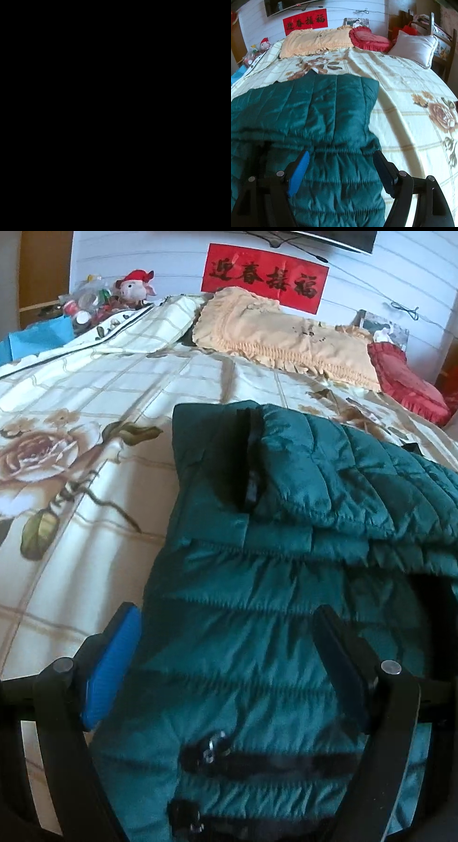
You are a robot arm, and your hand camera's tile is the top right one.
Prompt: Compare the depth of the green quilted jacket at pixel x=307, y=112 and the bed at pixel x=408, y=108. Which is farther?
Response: the bed

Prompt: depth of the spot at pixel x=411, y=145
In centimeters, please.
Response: 17.5 centimeters

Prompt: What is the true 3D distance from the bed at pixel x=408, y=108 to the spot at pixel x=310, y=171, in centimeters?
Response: 27.1 centimeters

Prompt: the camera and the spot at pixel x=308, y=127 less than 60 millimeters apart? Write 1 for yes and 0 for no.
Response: 0

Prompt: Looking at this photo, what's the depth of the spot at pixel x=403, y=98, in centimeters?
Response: 28.1 centimeters

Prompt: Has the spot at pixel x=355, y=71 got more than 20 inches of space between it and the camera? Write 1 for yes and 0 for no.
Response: 0

